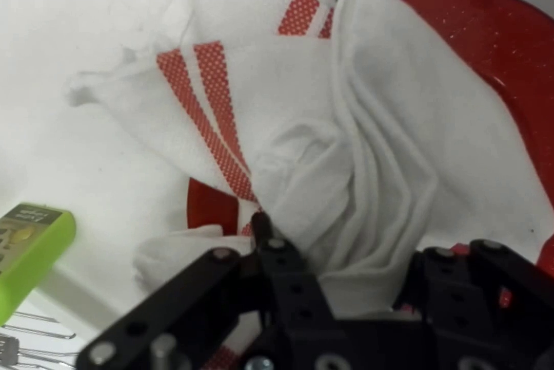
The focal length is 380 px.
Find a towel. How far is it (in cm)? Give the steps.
Position in the image: (312, 104)
Edges: (268, 213), (423, 20)
Apparent span = √((423 - 268)² + (213 - 20)²) = 248 px
Real span ≈ 9.1 cm
Distance = focal length · real span / apparent span = 380 · 9.1 / 248 = 13.9 cm
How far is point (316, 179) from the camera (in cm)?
13.3
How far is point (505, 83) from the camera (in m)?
0.20
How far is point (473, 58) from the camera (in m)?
0.20
